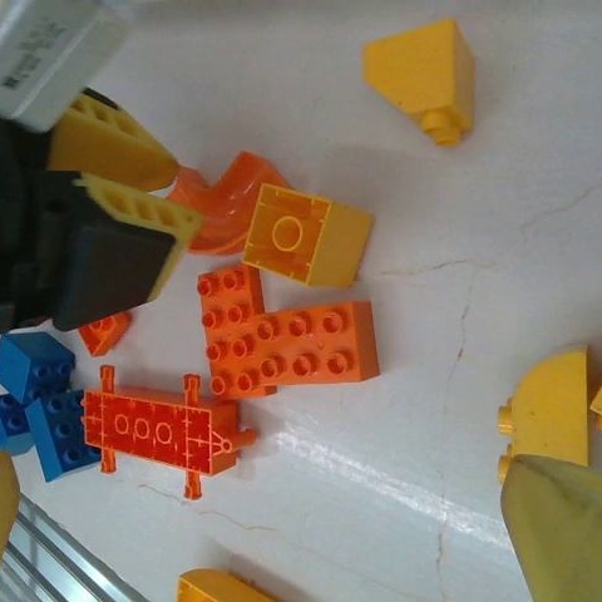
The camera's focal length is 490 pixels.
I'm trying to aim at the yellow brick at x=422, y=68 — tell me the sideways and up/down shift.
5.4 cm right and 6.8 cm up.
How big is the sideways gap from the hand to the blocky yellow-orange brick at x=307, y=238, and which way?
1.8 cm right.
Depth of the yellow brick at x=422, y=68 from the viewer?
Roughly 16.4 cm.
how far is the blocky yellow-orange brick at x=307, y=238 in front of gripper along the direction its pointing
Roughly 10.4 cm.
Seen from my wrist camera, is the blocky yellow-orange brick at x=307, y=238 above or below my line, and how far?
1.1 cm up.
